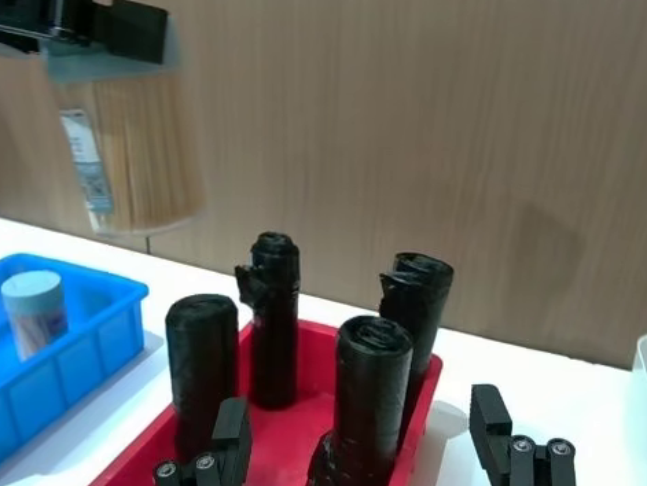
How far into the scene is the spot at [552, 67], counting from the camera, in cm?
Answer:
That's 49.2 cm.
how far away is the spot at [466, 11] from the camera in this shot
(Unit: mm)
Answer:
Somewhere near 505 mm.
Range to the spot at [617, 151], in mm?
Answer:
I'd say 496 mm.
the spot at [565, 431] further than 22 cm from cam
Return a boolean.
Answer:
True
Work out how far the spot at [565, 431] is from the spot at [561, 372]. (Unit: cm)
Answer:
About 9.4 cm, straight-line.
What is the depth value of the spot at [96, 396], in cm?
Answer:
It's 51.1 cm away.
